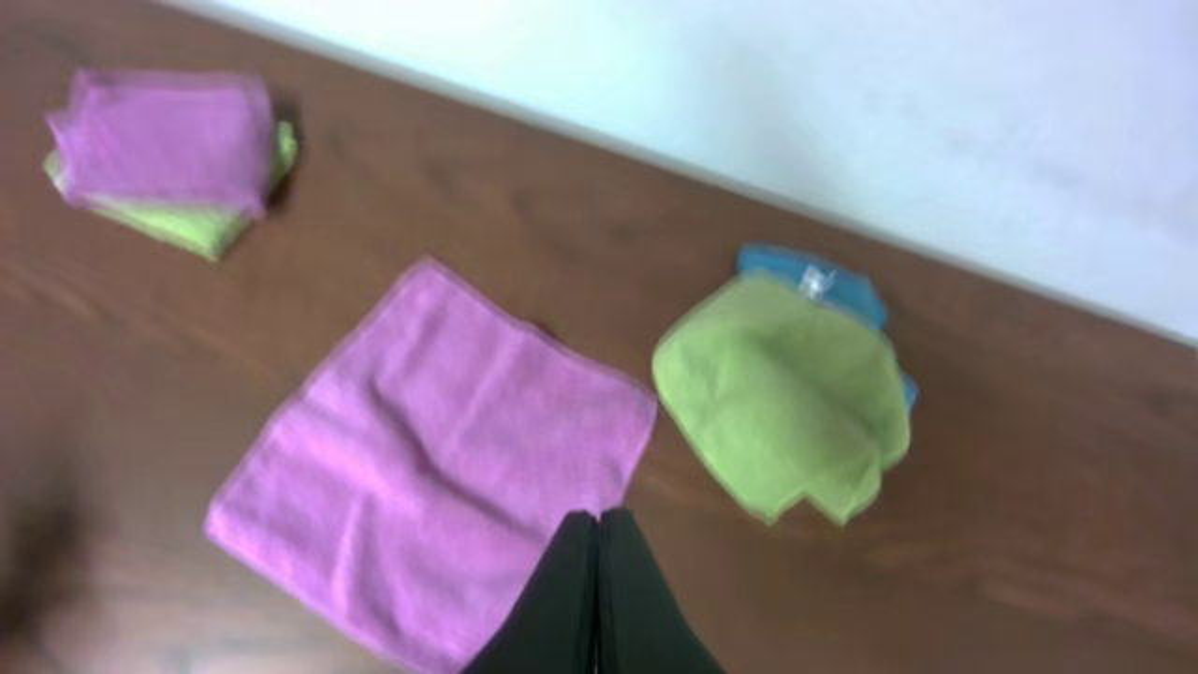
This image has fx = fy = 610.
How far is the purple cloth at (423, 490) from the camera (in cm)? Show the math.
Real span ≈ 28.9 cm
Opposite edges: (334, 621), (534, 330)
Span in the image = sqrt((534 - 334)^2 + (621 - 330)^2) = 353 px
Depth = focal length * real span / span in the image = 610 * 28.9 / 353 = 49.9 cm
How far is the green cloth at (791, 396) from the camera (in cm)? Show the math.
Real span ≈ 22.9 cm
Opposite edges: (708, 301), (875, 493)
Span in the image = sqrt((875 - 708)^2 + (493 - 301)^2) = 254 px
Depth = focal length * real span / span in the image = 610 * 22.9 / 254 = 55.0 cm
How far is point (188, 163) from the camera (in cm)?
51.9
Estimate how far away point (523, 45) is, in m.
0.63
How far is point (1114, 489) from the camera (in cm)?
61.2
